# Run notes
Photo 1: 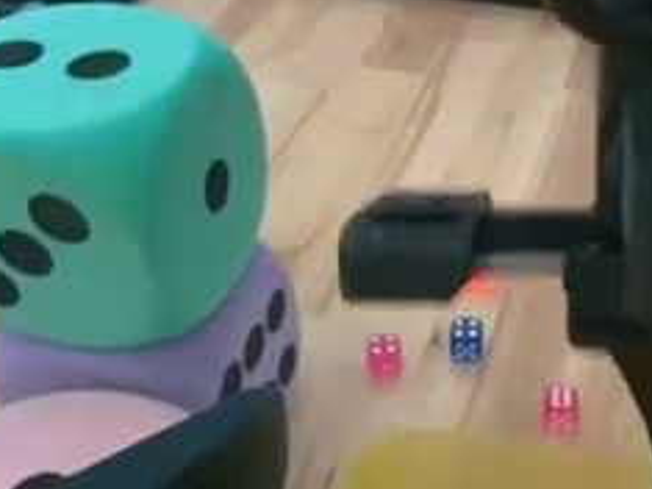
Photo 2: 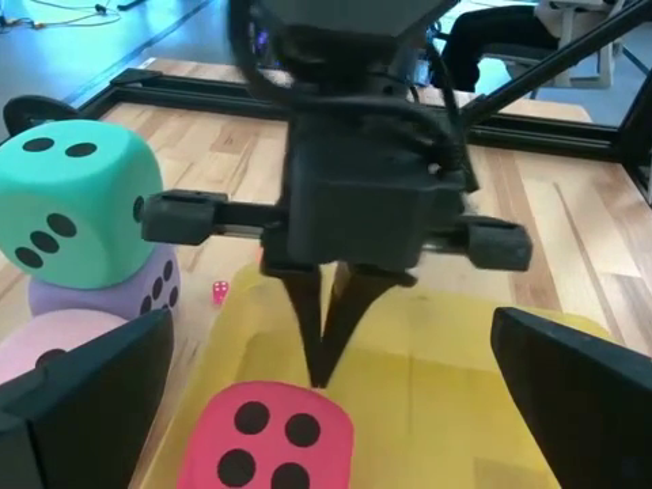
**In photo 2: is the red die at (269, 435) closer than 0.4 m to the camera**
Yes.

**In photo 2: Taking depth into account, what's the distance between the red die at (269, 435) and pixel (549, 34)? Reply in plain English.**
The red die at (269, 435) and pixel (549, 34) sit about 2.310 m from each other.

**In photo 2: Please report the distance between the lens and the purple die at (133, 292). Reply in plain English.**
The purple die at (133, 292) has a depth from the camera of 0.284 m.

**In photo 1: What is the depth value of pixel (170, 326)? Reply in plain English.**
From where the picture was taken, pixel (170, 326) is about 0.295 m away.

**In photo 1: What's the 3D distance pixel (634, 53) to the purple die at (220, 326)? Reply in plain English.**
Between pixel (634, 53) and the purple die at (220, 326), the distance is 0.177 m.

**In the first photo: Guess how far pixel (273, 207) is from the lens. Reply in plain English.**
Seen from the camera, pixel (273, 207) lies at a depth of 0.487 m.

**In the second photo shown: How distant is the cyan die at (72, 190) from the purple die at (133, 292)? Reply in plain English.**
Measured point to point, the purple die at (133, 292) and the cyan die at (72, 190) are 0.084 m apart.

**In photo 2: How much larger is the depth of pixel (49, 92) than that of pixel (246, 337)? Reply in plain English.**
The offset in depth of pixel (49, 92) relative to pixel (246, 337) is 2.312 m.

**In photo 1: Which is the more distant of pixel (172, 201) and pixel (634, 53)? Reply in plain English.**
Between pixel (634, 53) and pixel (172, 201), the one that lies farther from the camera is pixel (172, 201).

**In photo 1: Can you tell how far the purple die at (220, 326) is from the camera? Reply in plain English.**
The distance between the camera and the purple die at (220, 326) comes out to 0.313 m.

